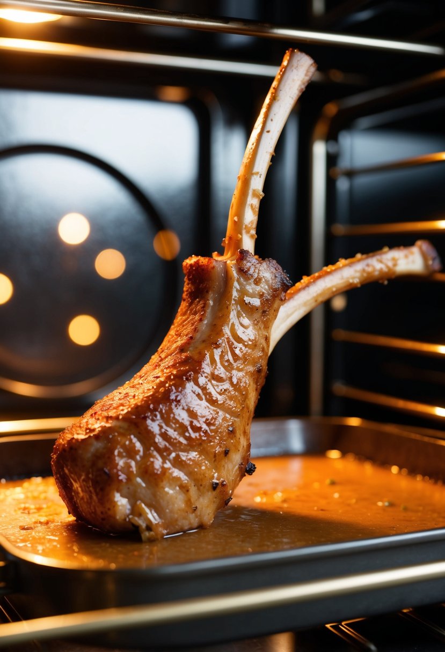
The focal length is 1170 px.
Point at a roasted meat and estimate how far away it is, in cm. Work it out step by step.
Pixel: (204, 368)
Endpoints: (110, 532), (314, 66)
Apparent size = √((314 − 110)² + (532 − 66)²) = 509 px
True size ≈ 18.5 cm
Depth = focal length × true size / apparent size = 1170 × 18.5 / 509 = 42.5 cm
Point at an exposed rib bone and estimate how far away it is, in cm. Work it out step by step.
Pixel: (264, 151)
Endpoints: (227, 259), (297, 51)
Apparent size = √((297 − 227)² + (259 − 51)²) = 219 px
True size ≈ 8.4 cm
Depth = focal length × true size / apparent size = 1170 × 8.4 / 219 = 44.9 cm
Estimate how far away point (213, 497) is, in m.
0.420
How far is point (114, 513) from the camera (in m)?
0.401
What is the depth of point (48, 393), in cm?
52.9
